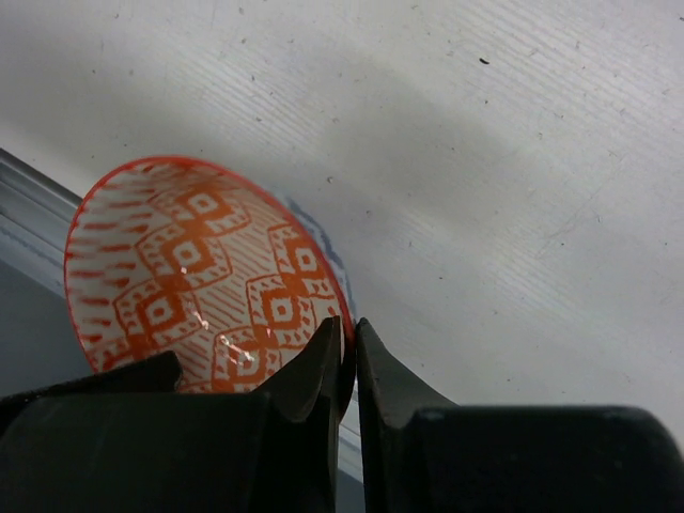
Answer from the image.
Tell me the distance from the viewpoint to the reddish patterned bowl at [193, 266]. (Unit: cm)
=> Roughly 18 centimetres
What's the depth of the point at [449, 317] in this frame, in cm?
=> Roughly 28 centimetres
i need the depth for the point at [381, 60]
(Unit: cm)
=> Roughly 23 centimetres
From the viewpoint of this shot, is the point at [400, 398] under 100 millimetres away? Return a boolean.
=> True
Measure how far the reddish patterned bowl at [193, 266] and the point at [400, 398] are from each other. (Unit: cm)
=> Roughly 13 centimetres
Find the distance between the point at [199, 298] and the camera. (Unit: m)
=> Roughly 0.18 metres
